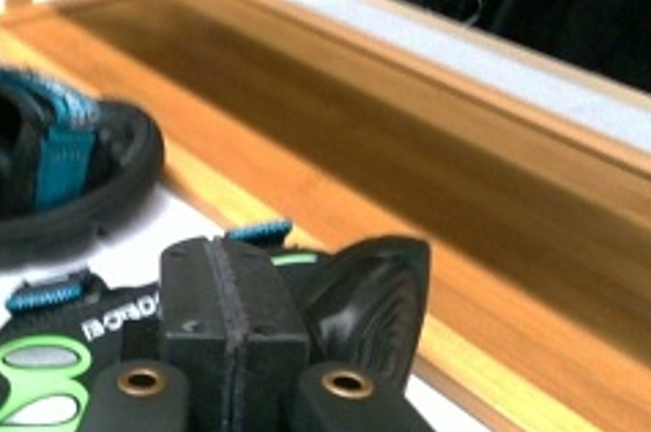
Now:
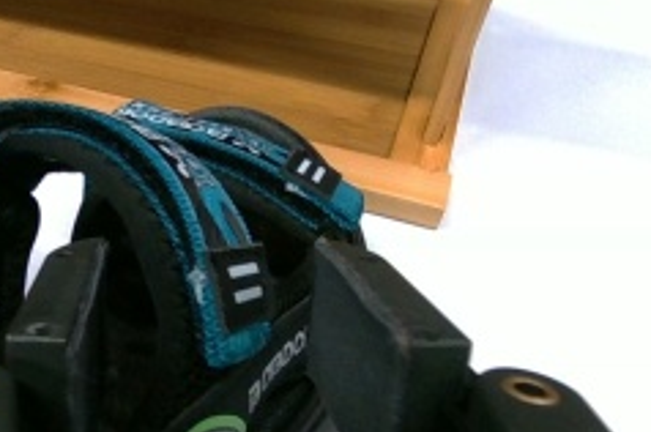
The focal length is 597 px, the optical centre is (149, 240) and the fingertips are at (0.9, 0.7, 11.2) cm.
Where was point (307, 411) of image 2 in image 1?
out of view
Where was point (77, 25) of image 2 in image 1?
[378, 194]
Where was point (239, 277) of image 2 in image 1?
out of view
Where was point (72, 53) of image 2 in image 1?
[368, 227]
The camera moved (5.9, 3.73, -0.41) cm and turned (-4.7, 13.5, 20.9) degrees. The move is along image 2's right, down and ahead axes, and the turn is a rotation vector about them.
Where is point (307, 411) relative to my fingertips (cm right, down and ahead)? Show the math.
In image 1: out of view, so can't triangulate
Depth ≈ 10.8 cm
Right of the camera = (x - centre x) * depth / focal length = (307 - 149) * 10.8 / 597 = 2.9 cm
Down from the camera = (y - centre y) * depth / focal length = (411 - 240) * 10.8 / 597 = 3.1 cm
Offset = (right, down, depth) - fingertips = (2.9, 3.1, 10.8) - (0.9, 0.7, 11.2) = (2.0, 2.4, -0.4) cm
Between the fingers? no
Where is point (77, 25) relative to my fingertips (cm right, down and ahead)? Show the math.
In image 1: (378, 194)
Lens distortion: small
Corrected for the turn = (378, 194) rotated by (4.7, -13.5, -20.9) degrees = (194, 98)
Disparity in x = 194 - 77 = 117 px
Pixels from centre = 194 - 149 = 45 px
Depth = (focal length * move right - pixels from centre * move ahead) / disparity = (597 * 5.9 - 45 * (-0.41)) / 117 = (3522.3 - (-18.45)) / 117 = 3540.75 / 117 = 30.3 cm
Right of the camera = (x - centre x) * depth / focal length = (77 - 149) * 30.3 / 597 = -3.7 cm
Down from the camera = (y - centre y) * depth / focal length = (25 - 240) * 30.3 / 597 = -10.9 cm
Offset = (right, down, depth) - fingertips = (-3.7, -10.9, 30.3) - (0.9, 0.7, 11.2) = (-4.6, -11.6, 19.1) cm
Between the fingers? no
